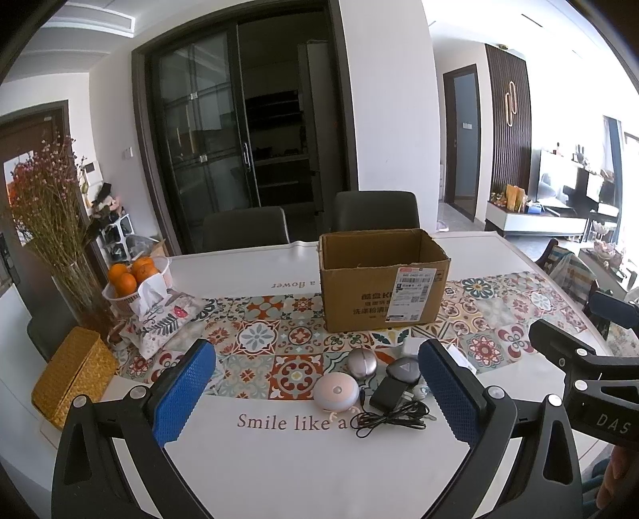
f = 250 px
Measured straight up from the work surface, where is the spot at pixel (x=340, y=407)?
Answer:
Its height is 0.9 inches.
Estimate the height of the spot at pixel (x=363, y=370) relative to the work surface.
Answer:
It's 1.0 inches up.
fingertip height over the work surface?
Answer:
The drop is 10.9 inches.
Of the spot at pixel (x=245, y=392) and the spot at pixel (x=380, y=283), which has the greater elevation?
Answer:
It's the spot at pixel (x=380, y=283).
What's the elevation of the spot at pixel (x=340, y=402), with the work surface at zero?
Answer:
It's 1.1 inches up.
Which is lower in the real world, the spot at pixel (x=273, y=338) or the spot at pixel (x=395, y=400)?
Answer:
The spot at pixel (x=273, y=338) is lower.
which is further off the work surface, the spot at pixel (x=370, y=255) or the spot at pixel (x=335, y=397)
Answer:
The spot at pixel (x=370, y=255) is higher.
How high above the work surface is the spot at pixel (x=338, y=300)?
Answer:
Its height is 3.5 inches.
